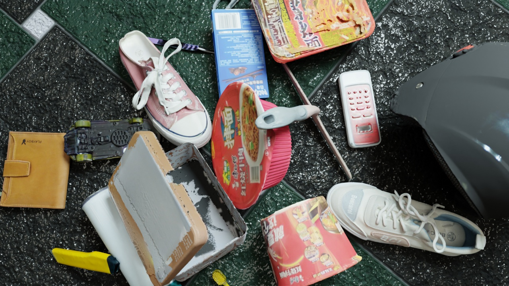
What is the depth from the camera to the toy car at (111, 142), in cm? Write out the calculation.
Edges: (64, 142), (160, 137)
Real size parallel to the image plane ≈ 16.4 cm
Size in the image = √((160 - 64)² + (142 - 137)²) = 96 px
Focal length ≈ 360 px
Depth = focal length × real size / size in the image = 360 × 16.4 / 96 = 61.5 cm
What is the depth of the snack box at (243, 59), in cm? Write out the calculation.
Edges: (251, 9), (261, 98)
Real size parallel to the image plane ≈ 15.6 cm
Size in the image = √((261 - 251)² + (98 - 9)²) = 90 px
Depth = focal length × real size / size in the image = 360 × 15.6 / 90 = 62.4 cm
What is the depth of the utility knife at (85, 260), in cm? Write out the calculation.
Edges: (51, 252), (119, 265)
Real size parallel to the image plane ≈ 11.0 cm
Size in the image = √((119 - 51)² + (265 - 252)²) = 69 px
Depth = focal length × real size / size in the image = 360 × 11.0 / 69 = 57.4 cm
